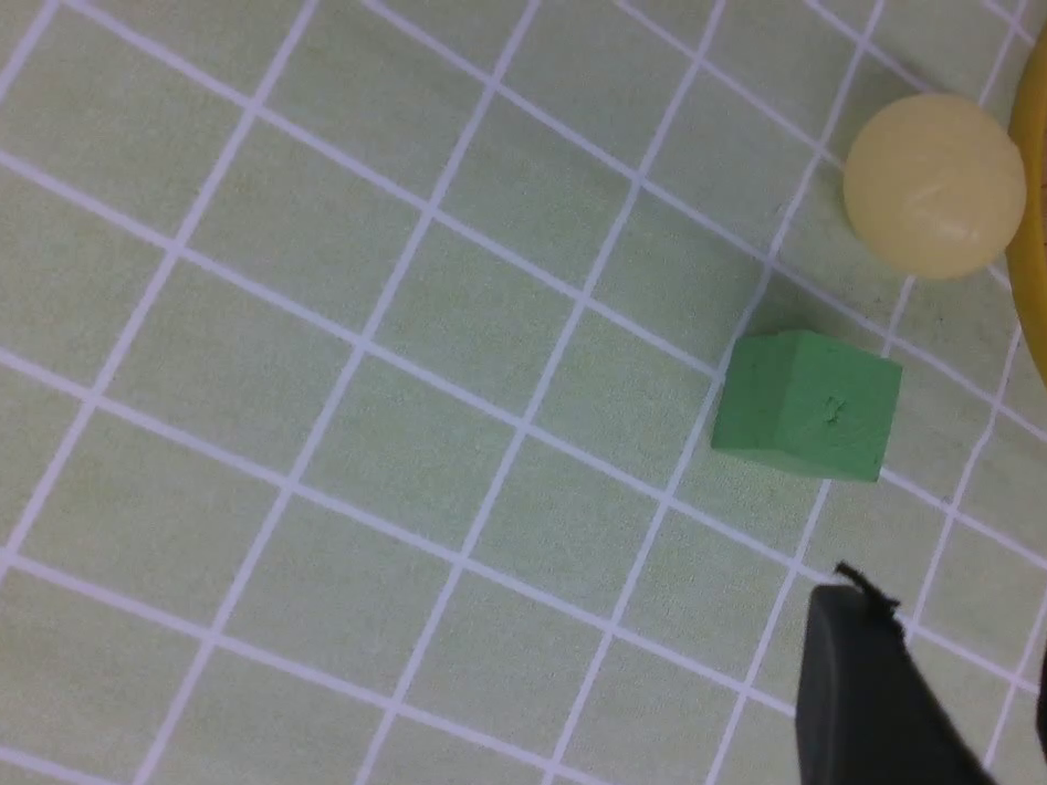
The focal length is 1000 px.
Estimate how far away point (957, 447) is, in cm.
32.9
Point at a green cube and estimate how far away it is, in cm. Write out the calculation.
Location: (810, 388)
Opposite edges: (725, 383), (891, 424)
Apparent span = √((891 - 725)² + (424 - 383)²) = 171 px
Physical span ≈ 4.7 cm
Depth = focal length · physical span / apparent span = 1000 · 4.7 / 171 = 27.5 cm
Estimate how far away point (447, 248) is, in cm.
26.2
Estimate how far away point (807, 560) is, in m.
0.30
